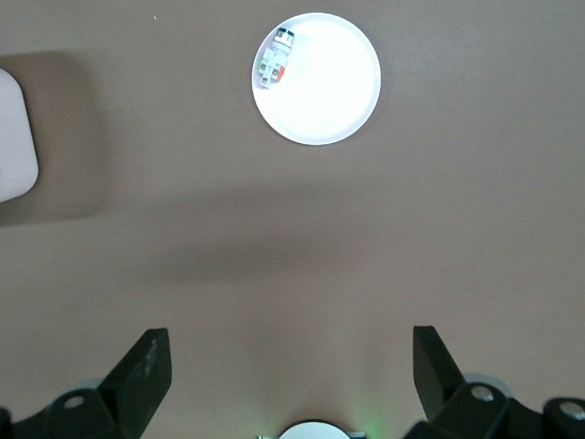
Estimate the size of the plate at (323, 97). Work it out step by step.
Real size ≈ 18.4 cm
Edges: (316, 13), (316, 144)
Apparent size = 144 - 13 = 131 px
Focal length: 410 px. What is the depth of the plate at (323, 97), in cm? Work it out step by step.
Depth = focal length * real size / apparent size = 410 * 18.4 / 131 = 57.6 cm
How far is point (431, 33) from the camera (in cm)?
58.6
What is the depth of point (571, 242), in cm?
62.8
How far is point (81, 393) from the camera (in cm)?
10.8
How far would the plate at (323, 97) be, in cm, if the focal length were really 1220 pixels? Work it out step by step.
Depth = focal length * real size / apparent size = 1220 * 18.4 / 131 = 171.4 cm
